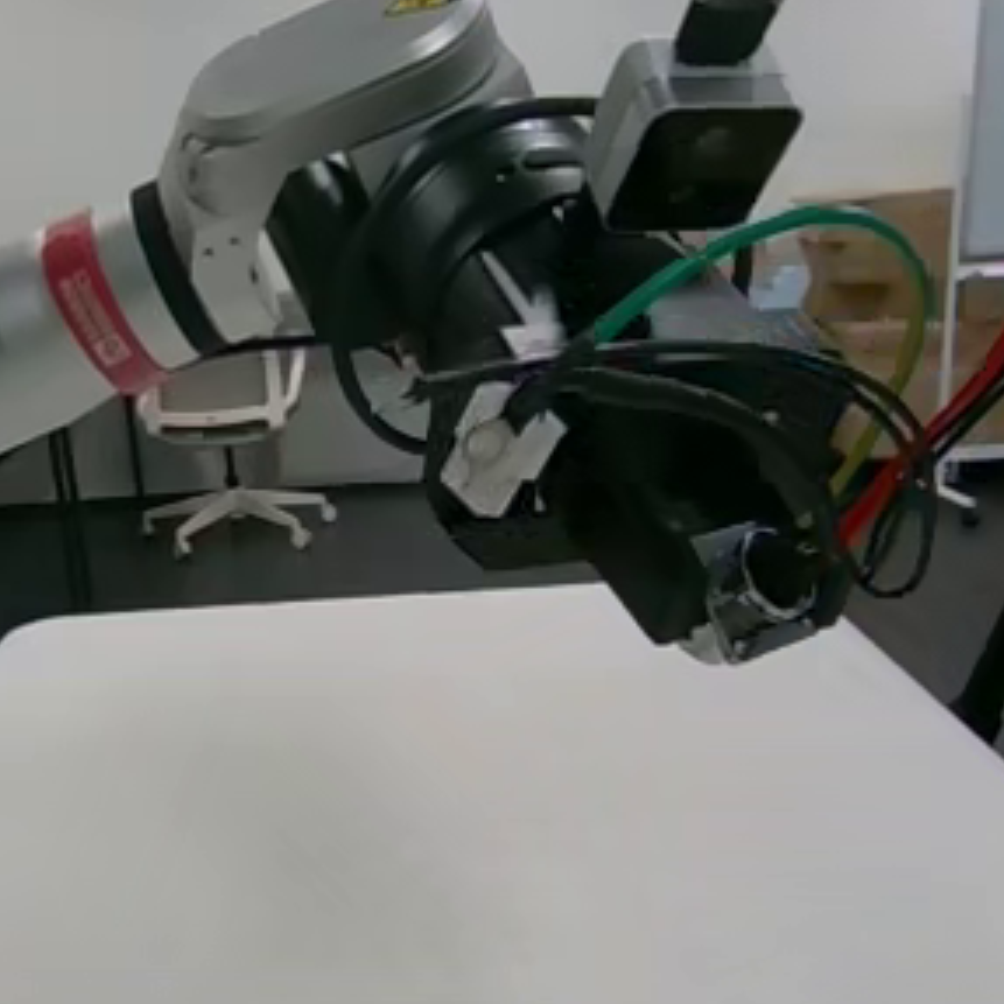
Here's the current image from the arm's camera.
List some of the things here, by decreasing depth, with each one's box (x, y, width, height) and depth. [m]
1. cardboard box: [801, 189, 154, 133]; 5.255 m
2. white office chair: [136, 350, 200, 206]; 4.985 m

